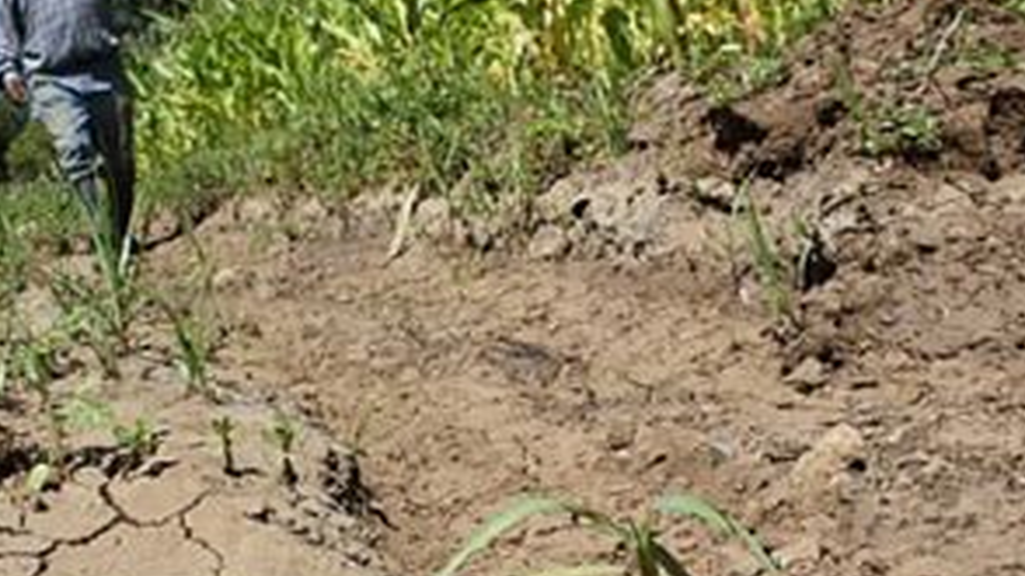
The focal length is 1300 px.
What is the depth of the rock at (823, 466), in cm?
226.0
